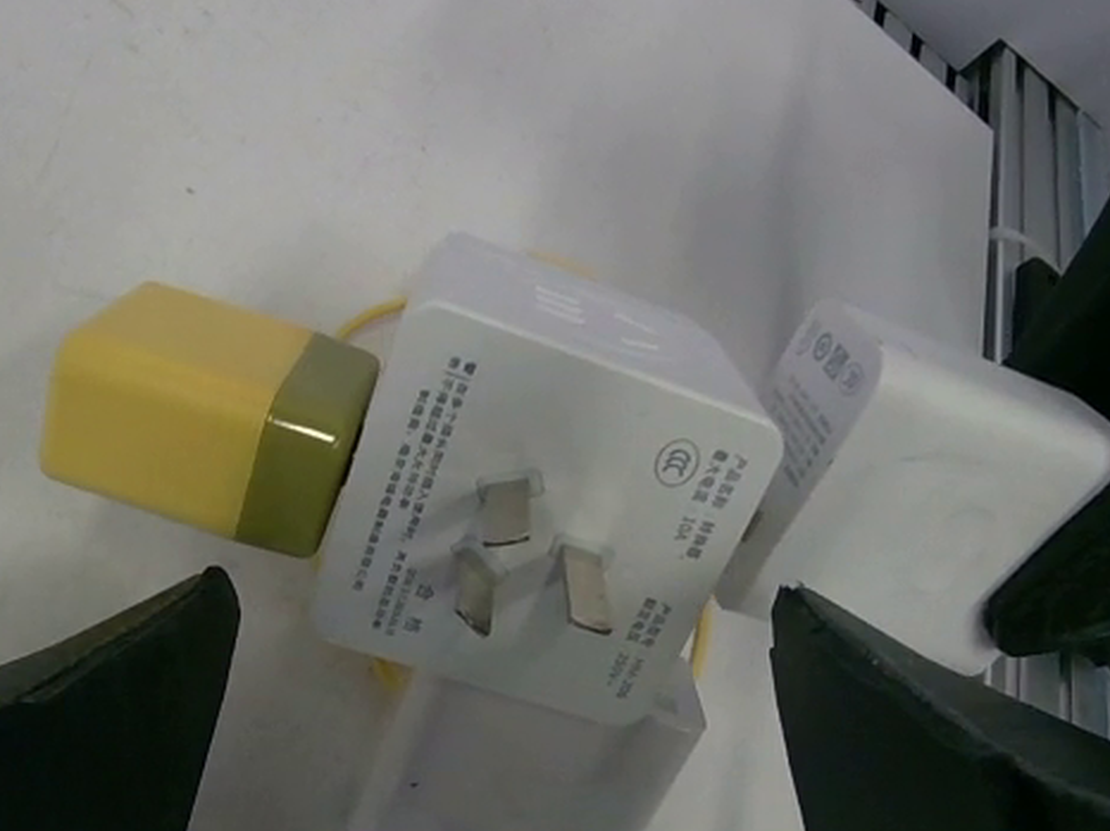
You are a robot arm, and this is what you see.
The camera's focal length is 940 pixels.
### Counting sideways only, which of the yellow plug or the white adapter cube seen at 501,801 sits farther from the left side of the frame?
The white adapter cube

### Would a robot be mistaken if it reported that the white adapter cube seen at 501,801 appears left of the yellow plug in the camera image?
Yes

